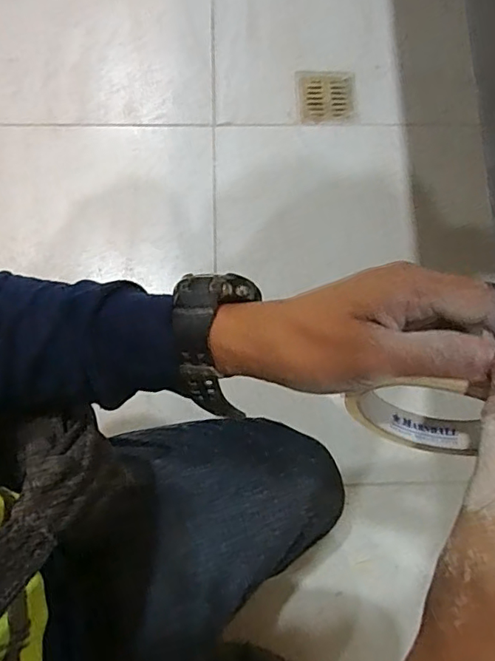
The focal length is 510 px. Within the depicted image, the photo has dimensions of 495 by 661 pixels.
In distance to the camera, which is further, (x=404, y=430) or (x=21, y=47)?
(x=21, y=47)

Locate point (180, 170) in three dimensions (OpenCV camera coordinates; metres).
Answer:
(-0.115, -0.277, 0.867)

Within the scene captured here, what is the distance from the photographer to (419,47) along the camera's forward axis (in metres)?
0.907

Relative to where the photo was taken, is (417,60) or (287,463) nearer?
(287,463)

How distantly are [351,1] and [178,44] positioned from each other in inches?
13.35

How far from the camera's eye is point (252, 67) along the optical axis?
2.935ft

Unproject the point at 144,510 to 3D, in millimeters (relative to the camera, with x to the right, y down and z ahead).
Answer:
(-96, 165, 490)

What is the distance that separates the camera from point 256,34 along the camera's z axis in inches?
35.71

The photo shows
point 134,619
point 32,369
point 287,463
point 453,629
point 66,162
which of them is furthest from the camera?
point 66,162

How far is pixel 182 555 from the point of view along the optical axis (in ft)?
1.593

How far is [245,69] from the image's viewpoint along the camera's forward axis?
895mm

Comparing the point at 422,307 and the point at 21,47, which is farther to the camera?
the point at 21,47

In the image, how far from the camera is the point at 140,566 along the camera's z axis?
1.544 ft

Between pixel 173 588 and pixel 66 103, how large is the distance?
779 mm

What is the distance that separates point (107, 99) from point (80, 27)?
168 mm

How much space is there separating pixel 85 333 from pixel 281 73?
0.767 m

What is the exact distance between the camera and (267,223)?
0.888 m

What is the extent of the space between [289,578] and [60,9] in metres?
1.056

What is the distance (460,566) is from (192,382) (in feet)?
0.543

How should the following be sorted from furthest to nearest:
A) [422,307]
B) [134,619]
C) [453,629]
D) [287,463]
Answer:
[287,463] > [134,619] > [422,307] > [453,629]

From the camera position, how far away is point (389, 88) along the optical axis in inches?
35.25

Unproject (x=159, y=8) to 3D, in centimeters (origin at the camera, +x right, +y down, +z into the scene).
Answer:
(-16.3, -59.6, 90.5)

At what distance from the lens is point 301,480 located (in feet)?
1.896
